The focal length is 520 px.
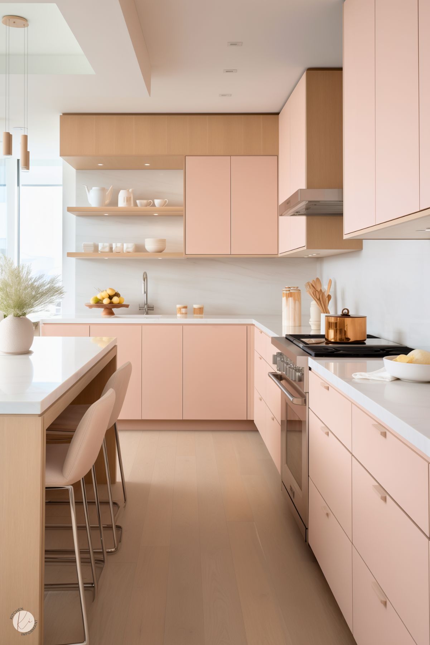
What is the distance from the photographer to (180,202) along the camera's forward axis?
4941mm

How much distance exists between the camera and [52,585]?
2.07 meters

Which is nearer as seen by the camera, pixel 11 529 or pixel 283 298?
pixel 11 529

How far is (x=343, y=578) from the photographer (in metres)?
1.78

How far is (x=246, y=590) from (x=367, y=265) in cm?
206

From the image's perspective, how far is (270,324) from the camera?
3.99m

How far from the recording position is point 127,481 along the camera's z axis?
10.7ft

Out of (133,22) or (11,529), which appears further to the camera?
(133,22)

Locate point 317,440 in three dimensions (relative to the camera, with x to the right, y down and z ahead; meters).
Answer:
(0.42, 0.49, 2.17)

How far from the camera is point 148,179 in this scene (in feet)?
16.2

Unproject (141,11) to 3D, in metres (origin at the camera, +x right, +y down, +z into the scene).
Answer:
(-0.40, -1.68, 2.83)

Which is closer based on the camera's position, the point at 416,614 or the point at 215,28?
the point at 416,614

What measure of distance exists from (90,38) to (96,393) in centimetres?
201

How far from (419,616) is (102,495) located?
87.8 inches

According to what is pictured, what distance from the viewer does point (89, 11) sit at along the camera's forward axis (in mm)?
2555

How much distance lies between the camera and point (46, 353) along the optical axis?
2521 millimetres

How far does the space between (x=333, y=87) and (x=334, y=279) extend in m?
1.43

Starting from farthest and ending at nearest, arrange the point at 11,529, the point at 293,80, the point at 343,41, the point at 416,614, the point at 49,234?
the point at 49,234
the point at 293,80
the point at 343,41
the point at 11,529
the point at 416,614

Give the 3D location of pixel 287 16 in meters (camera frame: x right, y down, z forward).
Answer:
(0.39, -1.66, 2.85)

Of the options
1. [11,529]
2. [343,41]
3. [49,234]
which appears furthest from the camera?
[49,234]

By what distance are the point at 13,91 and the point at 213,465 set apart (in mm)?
3014

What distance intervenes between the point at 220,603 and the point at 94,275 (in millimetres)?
3565

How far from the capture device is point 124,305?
4.58 meters
